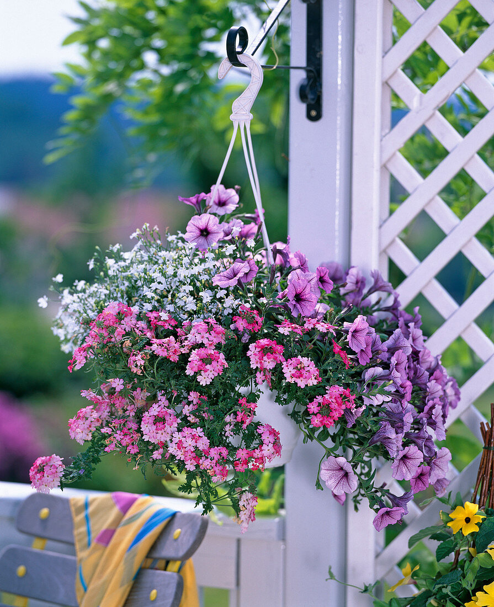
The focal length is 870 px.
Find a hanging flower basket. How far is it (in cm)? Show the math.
Location: (242, 341)
Edge pixels: (60, 301), (442, 425)
Size in the image = √((442 − 60)² + (425 − 301)²) = 402 px
Real size ≈ 55.3 cm
Distance from the camera = focal length × real size ÷ size in the image = 870 × 55.3 ÷ 402 = 119.7 cm
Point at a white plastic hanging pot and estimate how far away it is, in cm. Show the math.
Location: (279, 425)
Edge pixels: (266, 387), (290, 460)
Size in the image = √((290 − 266)² + (460 − 387)²) = 77 px
Real size ≈ 11.1 cm
Distance from the camera = focal length × real size ÷ size in the image = 870 × 11.1 ÷ 77 = 125.4 cm
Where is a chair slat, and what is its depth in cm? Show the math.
Location: (65, 526)
Edge pixels: (18, 514), (202, 539)
Size in the image = √((202 − 18)² + (539 − 514)²) = 186 px
Real size ≈ 35.2 cm
Distance from the camera = focal length × real size ÷ size in the image = 870 × 35.2 ÷ 186 = 164.6 cm
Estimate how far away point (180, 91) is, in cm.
198.4
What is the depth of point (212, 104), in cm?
208.3
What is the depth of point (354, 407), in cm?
116.2
